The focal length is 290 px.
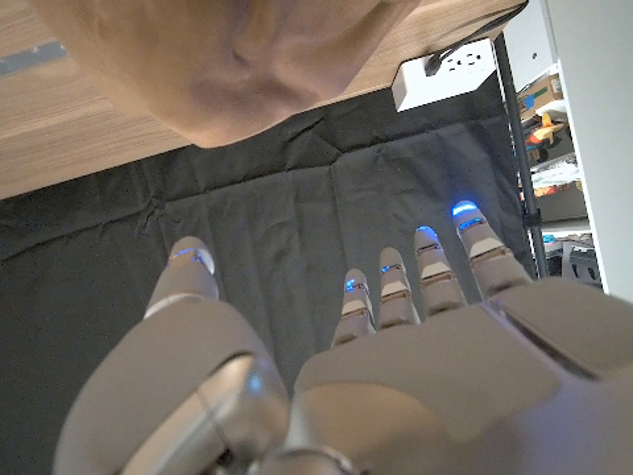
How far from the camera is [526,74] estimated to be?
1.370 metres

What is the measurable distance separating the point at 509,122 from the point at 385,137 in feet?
0.851

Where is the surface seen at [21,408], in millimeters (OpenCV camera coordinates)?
(-758, 405, 729)

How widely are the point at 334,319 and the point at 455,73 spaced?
0.484 metres

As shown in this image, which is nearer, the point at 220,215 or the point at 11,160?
the point at 11,160

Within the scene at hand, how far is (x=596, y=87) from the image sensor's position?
4.029 ft

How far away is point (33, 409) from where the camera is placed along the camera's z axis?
2.386ft

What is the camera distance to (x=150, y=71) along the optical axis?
0.144 metres

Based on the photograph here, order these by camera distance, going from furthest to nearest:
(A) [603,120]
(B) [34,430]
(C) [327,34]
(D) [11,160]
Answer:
(A) [603,120], (B) [34,430], (D) [11,160], (C) [327,34]

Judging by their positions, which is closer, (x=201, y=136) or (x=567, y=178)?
(x=201, y=136)

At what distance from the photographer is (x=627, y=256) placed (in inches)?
48.07

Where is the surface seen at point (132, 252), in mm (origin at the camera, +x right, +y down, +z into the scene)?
(-419, 33, 663)

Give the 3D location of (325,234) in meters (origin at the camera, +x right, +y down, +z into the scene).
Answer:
(0.019, -0.005, 0.643)

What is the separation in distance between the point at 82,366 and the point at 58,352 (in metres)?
0.065

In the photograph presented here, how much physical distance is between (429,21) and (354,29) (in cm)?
28.6

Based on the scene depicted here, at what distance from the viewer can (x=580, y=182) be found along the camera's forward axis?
1295mm

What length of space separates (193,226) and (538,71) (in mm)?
1550

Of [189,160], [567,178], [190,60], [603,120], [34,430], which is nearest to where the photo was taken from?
[190,60]

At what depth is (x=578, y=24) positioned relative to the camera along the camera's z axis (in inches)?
48.38

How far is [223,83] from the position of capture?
16.1cm

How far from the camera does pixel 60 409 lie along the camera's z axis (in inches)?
28.42

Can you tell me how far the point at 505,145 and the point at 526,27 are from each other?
1119 mm

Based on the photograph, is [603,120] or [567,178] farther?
[567,178]
